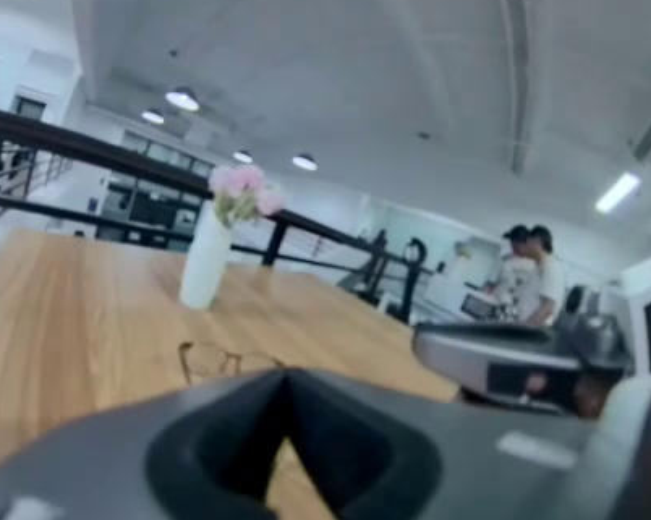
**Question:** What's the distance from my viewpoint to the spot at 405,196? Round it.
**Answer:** 207 inches

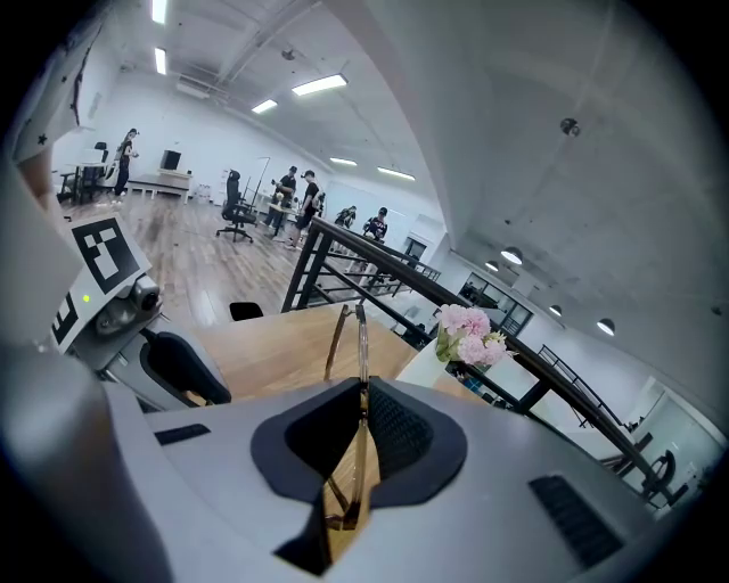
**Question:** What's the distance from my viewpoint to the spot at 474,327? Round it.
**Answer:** 10 inches

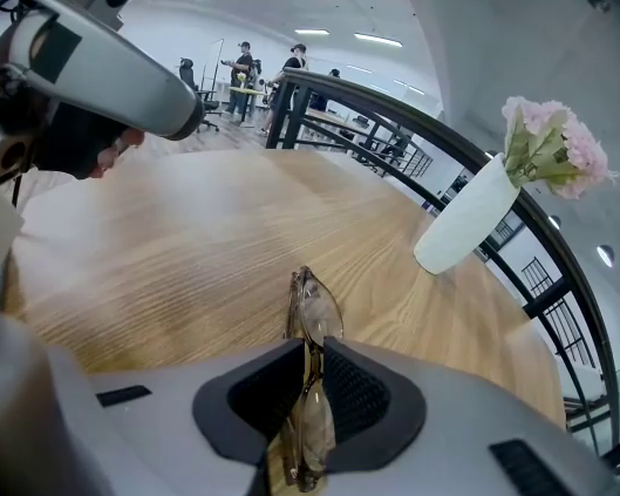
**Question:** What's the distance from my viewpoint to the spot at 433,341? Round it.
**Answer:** 6 inches

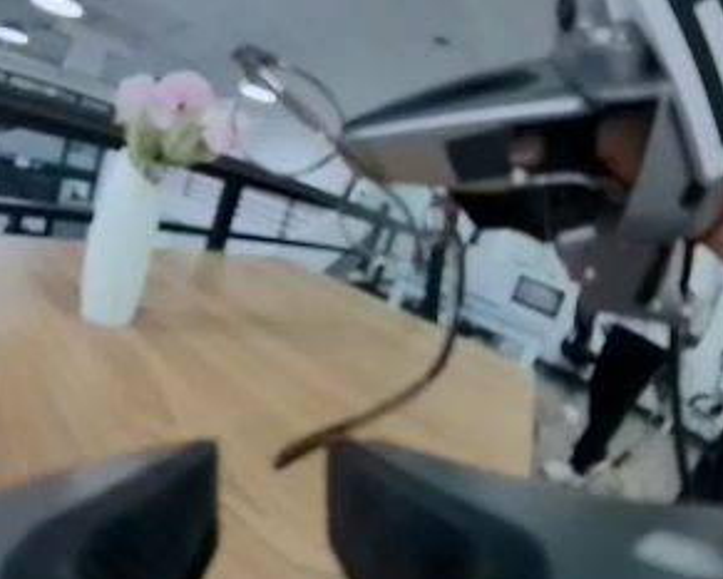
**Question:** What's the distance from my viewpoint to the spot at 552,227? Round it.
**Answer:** 7 inches

